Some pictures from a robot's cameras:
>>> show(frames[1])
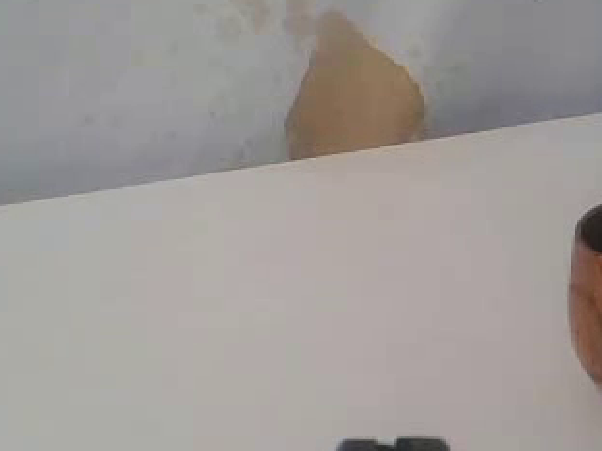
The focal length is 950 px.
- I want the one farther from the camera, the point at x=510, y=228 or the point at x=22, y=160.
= point at x=22, y=160
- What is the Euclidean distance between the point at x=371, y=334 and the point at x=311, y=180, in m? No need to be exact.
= 0.22
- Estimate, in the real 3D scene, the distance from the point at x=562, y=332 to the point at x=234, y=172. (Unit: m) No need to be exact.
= 0.34
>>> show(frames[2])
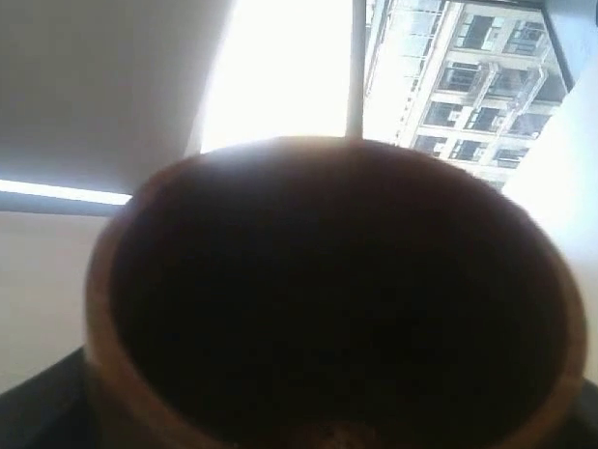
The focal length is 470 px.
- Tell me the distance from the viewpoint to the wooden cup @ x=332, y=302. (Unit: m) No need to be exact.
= 0.12
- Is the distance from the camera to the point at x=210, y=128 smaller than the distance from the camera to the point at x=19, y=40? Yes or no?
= no
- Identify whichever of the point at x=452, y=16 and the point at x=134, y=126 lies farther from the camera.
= point at x=452, y=16
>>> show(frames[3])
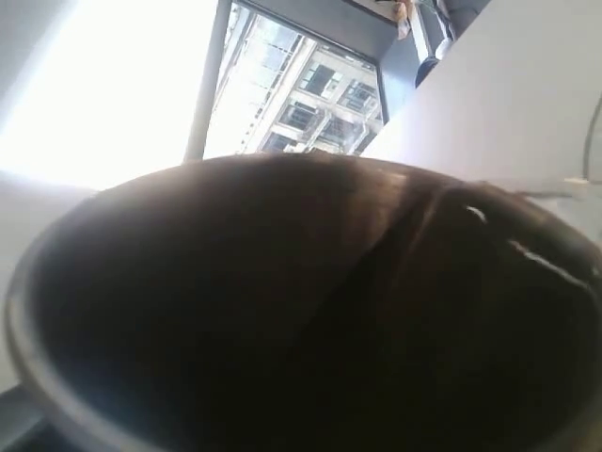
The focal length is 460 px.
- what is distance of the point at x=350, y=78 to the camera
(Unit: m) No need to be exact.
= 2.42
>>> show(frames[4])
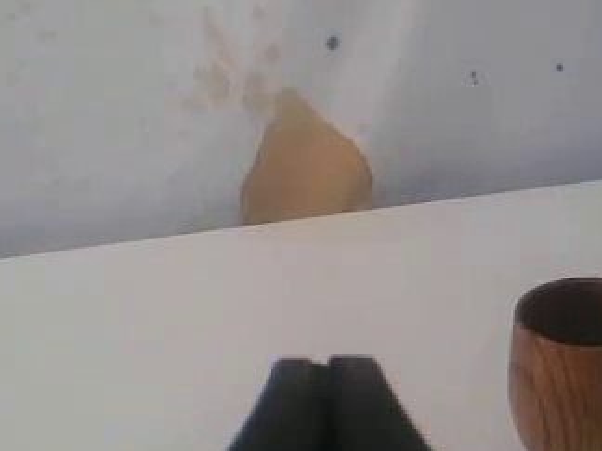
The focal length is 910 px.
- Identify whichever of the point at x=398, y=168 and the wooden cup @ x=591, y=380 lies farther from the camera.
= point at x=398, y=168
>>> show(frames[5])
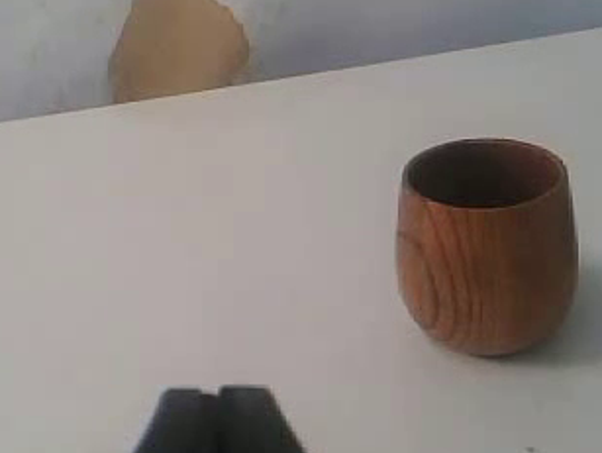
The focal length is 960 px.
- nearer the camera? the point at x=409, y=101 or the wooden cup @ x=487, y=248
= wooden cup @ x=487, y=248
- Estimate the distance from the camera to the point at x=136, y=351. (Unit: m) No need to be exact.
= 0.45
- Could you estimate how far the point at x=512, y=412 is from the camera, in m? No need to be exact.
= 0.40
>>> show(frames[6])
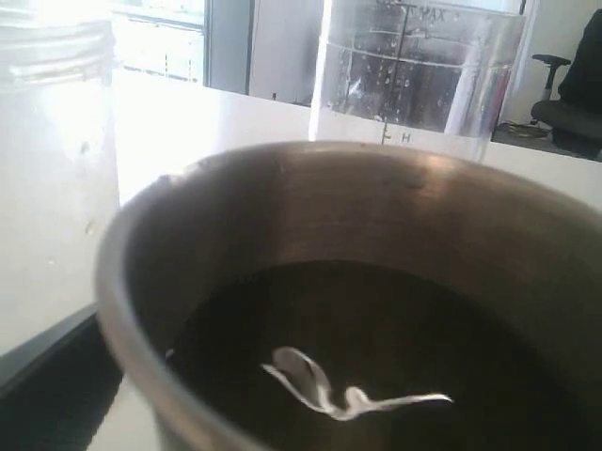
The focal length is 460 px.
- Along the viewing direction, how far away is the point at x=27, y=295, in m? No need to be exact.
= 0.13
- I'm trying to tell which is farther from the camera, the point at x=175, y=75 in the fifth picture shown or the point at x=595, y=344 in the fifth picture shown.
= point at x=175, y=75 in the fifth picture shown
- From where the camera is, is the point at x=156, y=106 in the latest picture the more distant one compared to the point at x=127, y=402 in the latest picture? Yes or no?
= yes
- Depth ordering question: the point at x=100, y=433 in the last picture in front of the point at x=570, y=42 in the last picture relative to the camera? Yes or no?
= yes
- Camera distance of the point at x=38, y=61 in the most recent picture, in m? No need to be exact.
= 0.11
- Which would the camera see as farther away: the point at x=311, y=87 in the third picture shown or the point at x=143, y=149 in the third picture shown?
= point at x=311, y=87 in the third picture shown
